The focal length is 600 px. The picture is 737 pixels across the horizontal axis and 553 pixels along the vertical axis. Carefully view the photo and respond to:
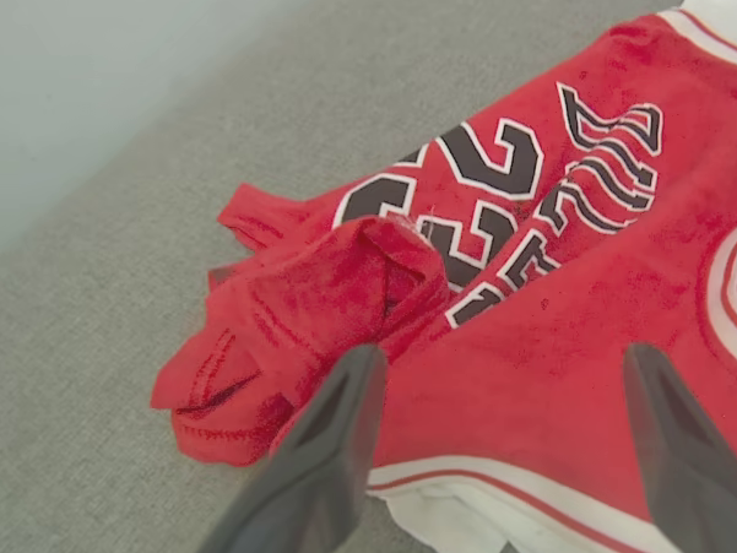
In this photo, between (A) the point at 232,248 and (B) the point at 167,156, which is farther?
(B) the point at 167,156

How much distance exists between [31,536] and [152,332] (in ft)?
0.302

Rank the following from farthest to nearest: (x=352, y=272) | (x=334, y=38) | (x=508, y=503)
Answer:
(x=334, y=38) → (x=352, y=272) → (x=508, y=503)

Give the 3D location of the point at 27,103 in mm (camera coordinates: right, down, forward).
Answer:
(-232, -120, 493)

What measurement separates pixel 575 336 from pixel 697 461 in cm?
16.0

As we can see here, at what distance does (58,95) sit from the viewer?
50.6 centimetres

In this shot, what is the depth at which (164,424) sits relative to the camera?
0.269m

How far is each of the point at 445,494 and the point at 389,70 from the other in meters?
0.267

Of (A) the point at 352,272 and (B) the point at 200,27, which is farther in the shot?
(B) the point at 200,27

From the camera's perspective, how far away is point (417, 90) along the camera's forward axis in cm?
36.6

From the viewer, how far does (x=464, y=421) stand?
0.211m

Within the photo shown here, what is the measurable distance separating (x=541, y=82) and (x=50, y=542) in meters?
0.293

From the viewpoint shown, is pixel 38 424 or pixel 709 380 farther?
pixel 38 424

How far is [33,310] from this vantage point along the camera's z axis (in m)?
0.335

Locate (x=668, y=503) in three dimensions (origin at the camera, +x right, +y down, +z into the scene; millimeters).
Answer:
(40, 31, 74)

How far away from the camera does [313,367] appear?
0.727 feet

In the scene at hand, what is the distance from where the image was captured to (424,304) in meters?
0.240

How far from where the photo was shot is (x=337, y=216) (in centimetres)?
27.6

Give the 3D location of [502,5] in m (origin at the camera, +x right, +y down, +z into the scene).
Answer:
(0.089, -0.183, 0.408)

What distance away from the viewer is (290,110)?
0.382m

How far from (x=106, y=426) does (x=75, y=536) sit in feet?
0.147

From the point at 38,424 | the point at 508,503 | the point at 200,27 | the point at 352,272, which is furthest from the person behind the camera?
the point at 200,27

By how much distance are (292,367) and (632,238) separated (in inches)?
5.81
